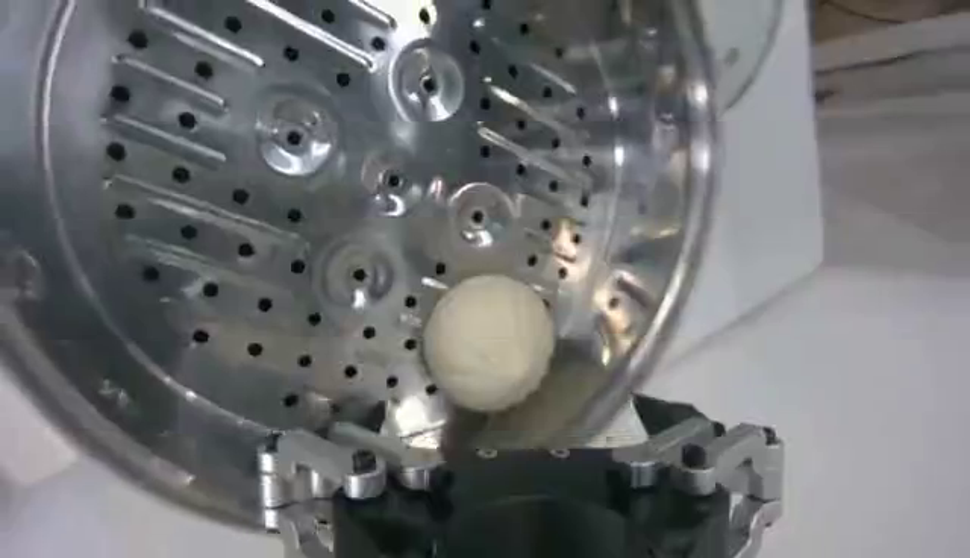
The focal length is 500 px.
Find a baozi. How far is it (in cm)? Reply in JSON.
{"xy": [488, 341], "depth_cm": 26.5}
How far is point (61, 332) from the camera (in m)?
0.182
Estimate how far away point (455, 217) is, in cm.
27.6
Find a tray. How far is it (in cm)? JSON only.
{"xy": [272, 167], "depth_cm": 23.4}
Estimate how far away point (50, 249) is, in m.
0.200
